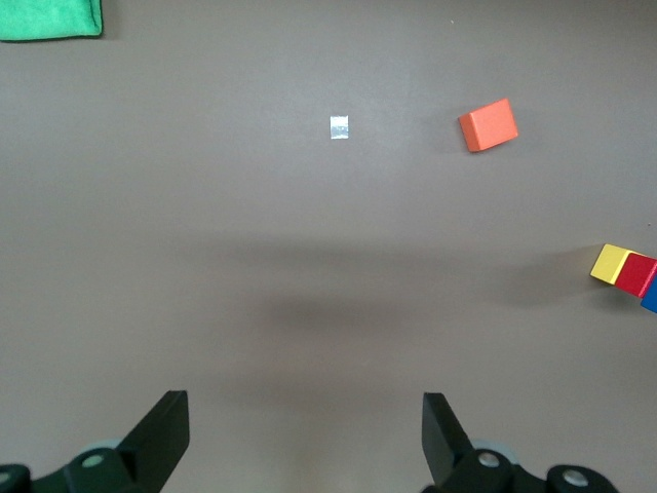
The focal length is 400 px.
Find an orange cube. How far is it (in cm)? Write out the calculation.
Pixel: (489, 125)
Opposite edges: (481, 107), (496, 145)
Size in the image = sqrt((496 - 481)**2 + (145 - 107)**2) = 41 px
Actual size ~ 5.1 cm
Depth = focal length * actual size / size in the image = 400 * 5.1 / 41 = 49.8 cm
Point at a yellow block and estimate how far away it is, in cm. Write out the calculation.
Pixel: (612, 257)
Opposite edges: (603, 280), (620, 247)
Size in the image = sqrt((620 - 603)**2 + (280 - 247)**2) = 37 px
Actual size ~ 4.9 cm
Depth = focal length * actual size / size in the image = 400 * 4.9 / 37 = 53.0 cm
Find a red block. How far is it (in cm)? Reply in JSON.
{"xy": [640, 269], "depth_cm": 49.3}
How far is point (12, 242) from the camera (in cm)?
58.7
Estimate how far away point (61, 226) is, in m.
0.580
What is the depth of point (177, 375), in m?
0.621
